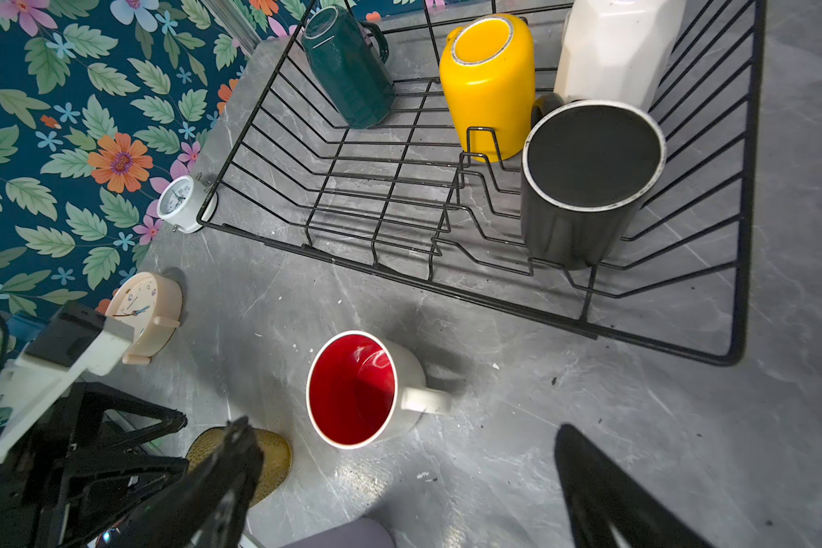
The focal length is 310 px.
Distance of the red-inside mug at x=350, y=388 from the lens?
31.0 cm
lateral offset of the red-inside mug at x=350, y=388 from the gripper fingers?
5.1 cm to the left
